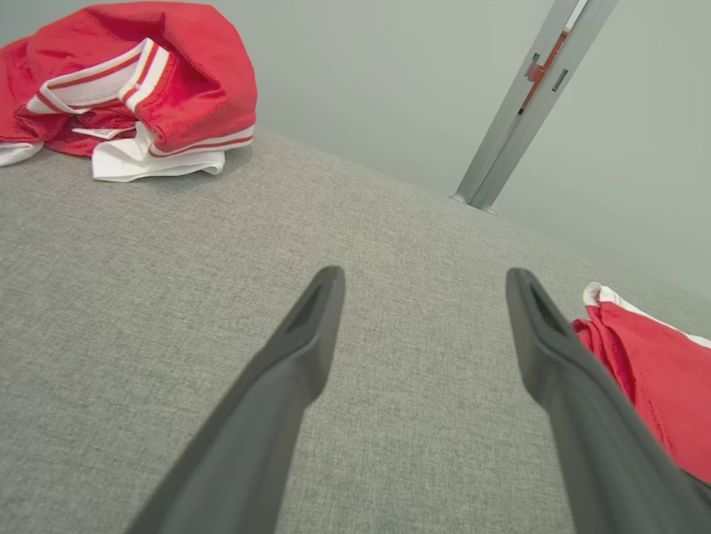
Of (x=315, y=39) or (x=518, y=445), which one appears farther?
(x=315, y=39)

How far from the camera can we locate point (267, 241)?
270 mm

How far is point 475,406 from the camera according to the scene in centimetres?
21.8

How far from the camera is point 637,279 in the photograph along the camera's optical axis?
42.0 centimetres

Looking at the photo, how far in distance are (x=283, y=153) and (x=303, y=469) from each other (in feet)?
0.908

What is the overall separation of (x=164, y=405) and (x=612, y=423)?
0.572 feet

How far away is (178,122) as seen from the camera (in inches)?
10.17

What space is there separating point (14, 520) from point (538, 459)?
0.219 metres

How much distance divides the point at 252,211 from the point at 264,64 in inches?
18.08

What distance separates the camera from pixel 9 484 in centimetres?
15.1

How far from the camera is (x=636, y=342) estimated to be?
0.236 meters

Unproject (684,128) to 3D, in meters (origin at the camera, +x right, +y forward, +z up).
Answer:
(0.535, 0.583, 0.228)

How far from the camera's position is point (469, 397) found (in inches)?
8.73

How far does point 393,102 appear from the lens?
25.48 inches

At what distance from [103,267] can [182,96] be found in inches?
5.21

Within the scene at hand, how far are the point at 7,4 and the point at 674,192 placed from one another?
3.727 feet

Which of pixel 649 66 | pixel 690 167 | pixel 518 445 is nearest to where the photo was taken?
pixel 518 445

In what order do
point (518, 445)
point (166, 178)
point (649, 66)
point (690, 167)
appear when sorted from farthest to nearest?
point (690, 167)
point (649, 66)
point (166, 178)
point (518, 445)

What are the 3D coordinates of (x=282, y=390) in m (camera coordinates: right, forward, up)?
(-0.012, 0.074, -0.021)

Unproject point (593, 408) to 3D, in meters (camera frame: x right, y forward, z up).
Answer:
(0.039, 0.062, -0.023)

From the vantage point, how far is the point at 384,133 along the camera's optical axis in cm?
68.2

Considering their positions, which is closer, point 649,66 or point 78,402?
point 78,402
